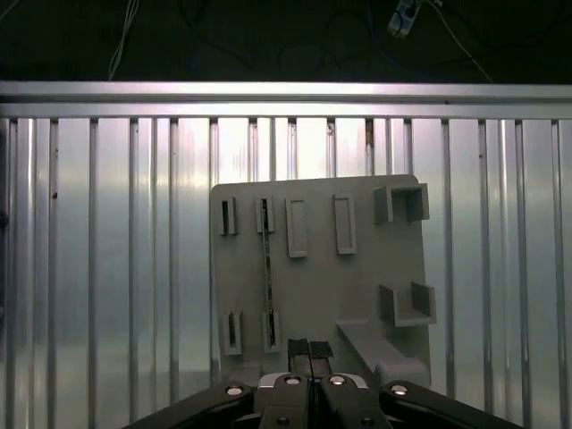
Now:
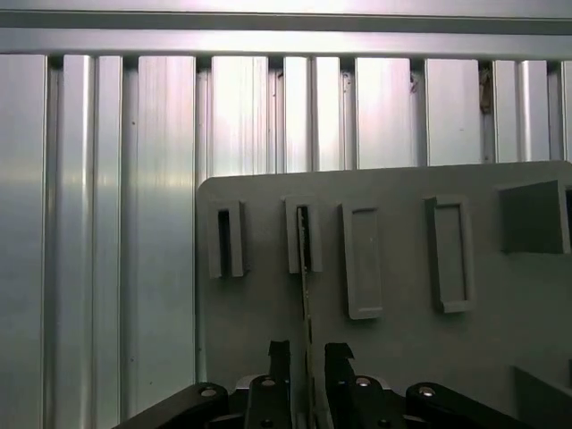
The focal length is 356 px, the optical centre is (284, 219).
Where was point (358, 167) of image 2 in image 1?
[297, 178]
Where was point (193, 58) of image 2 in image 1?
[208, 118]
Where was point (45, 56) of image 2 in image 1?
[128, 119]
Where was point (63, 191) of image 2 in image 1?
[138, 191]
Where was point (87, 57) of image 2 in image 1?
[150, 119]
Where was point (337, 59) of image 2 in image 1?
[286, 118]
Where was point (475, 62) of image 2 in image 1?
[363, 119]
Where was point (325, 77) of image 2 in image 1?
[280, 128]
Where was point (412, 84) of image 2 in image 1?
[330, 131]
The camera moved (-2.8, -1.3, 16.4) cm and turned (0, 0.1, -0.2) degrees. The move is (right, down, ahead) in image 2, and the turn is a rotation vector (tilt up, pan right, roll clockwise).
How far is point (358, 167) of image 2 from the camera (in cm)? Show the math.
In image 1: (297, 178)
Lens distortion: small
Without the rotation = (297, 178) rotated by (0, -0.1, 0.2) degrees = (297, 178)
Shift in x = 297 − 358 = -61 px
Pixels from centre = 297 − 284 = 13 px
Depth = (focal length × move right − pixels from centre × move ahead) / shift = (356 × (-2.8) − 13 × 16.4) / (-61) = (-996.8 − 213.2) / (-61) = -1210 / (-61) = 19.8 cm
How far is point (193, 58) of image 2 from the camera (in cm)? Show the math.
In image 1: (208, 118)
Lens distortion: small
Without the rotation = (208, 118) rotated by (0, -0.1, 0.2) degrees = (208, 118)
Shift in y = 118 − 58 = 60 px
Pixels from centre = 118 − 219 = -101 px
Depth = (focal length × move down − pixels from centre × move ahead) / shift = (356 × (-1.3) − (-101) × 16.4) / 60 = (-462.8 − (-1656.4)) / 60 = 1193.6 / 60 = 19.9 cm
